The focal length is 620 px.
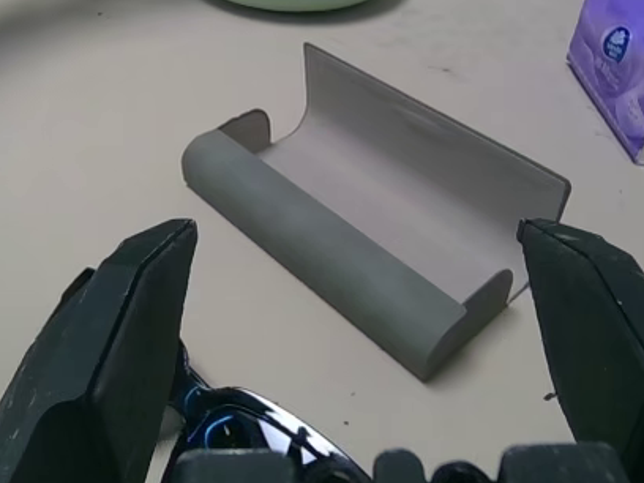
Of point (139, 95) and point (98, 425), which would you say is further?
point (139, 95)

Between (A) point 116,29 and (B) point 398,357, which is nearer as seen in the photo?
(B) point 398,357

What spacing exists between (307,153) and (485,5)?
0.266 m

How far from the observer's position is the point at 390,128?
0.306 metres

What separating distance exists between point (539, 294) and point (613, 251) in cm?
1.6

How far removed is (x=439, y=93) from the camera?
39.0 centimetres

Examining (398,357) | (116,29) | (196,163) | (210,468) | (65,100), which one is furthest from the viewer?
(116,29)

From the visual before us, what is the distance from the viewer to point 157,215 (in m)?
0.282

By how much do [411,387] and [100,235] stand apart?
14.4 centimetres

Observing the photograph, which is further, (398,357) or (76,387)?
(398,357)

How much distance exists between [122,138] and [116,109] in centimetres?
3.1

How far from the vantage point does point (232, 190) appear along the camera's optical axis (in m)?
0.279

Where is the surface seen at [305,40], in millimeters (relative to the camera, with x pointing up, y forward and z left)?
(142, 431, 12)

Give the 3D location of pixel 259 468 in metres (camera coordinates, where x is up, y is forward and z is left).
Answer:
(-0.022, 0.063, 0.006)

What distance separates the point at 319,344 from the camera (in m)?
0.240

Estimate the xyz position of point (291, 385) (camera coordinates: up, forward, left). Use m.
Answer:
(-0.050, 0.225, 0.011)

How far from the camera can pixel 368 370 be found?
23.5cm

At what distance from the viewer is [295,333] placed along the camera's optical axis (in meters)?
0.242

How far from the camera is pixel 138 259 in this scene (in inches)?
4.02

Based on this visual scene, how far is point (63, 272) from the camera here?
25.2cm

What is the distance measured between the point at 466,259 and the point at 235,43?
233 millimetres

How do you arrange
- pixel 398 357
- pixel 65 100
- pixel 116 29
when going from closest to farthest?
pixel 398 357 < pixel 65 100 < pixel 116 29

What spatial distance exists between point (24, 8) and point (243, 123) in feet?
0.777
